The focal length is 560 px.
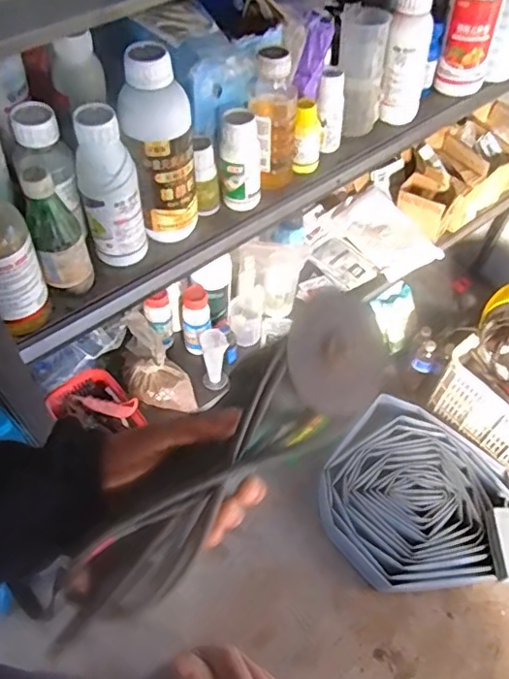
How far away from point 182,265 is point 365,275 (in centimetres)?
68.0

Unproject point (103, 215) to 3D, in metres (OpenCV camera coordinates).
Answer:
(-0.189, -0.149, 0.730)

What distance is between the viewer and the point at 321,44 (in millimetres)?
861

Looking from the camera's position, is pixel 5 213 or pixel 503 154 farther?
pixel 503 154

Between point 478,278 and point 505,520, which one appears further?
point 478,278

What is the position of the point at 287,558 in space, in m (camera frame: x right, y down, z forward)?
(0.093, 0.619, 1.507)

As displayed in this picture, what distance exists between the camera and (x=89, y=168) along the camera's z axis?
697 mm

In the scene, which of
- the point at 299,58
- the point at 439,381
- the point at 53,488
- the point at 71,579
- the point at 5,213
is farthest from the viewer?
the point at 439,381

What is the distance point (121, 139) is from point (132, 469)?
468 mm

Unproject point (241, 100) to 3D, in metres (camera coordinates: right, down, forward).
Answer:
(-0.018, -0.328, 0.843)

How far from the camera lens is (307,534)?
1.560 metres

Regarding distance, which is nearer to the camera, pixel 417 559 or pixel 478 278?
pixel 417 559

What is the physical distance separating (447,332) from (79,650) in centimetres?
138.6

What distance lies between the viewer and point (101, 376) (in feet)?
3.667

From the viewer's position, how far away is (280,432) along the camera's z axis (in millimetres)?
420

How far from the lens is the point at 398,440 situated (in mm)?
1688

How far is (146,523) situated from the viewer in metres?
0.354

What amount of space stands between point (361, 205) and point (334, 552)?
37.42 inches

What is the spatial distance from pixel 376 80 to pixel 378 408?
1044 mm

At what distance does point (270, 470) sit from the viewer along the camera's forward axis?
5.251 ft

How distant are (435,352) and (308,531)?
680 mm

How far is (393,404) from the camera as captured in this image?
1769 millimetres

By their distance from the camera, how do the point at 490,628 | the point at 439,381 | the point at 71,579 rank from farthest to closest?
the point at 439,381 > the point at 490,628 > the point at 71,579
